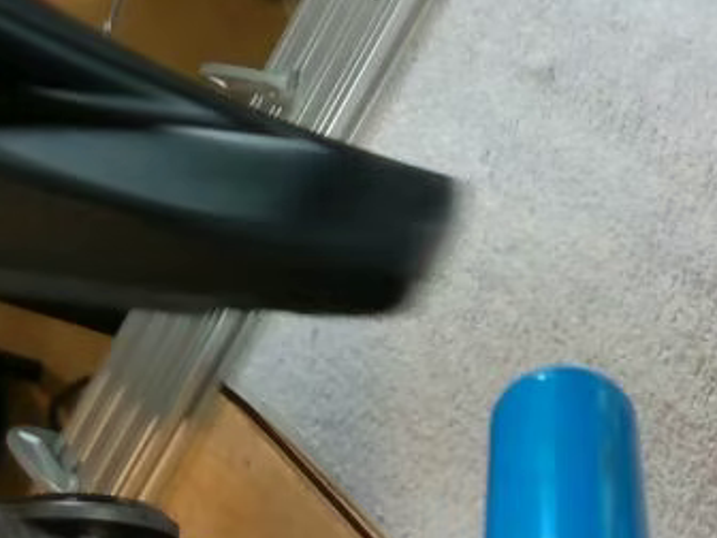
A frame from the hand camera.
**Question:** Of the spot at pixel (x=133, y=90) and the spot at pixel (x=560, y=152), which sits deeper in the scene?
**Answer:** spot at pixel (x=560, y=152)

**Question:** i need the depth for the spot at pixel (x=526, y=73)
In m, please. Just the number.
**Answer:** 0.562

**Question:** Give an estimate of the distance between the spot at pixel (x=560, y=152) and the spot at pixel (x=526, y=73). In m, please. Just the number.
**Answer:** 0.049

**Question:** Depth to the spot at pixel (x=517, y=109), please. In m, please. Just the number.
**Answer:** 0.559

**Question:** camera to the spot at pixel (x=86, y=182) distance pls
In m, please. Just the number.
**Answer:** 0.120

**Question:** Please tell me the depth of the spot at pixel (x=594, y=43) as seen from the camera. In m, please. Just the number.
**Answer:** 0.538

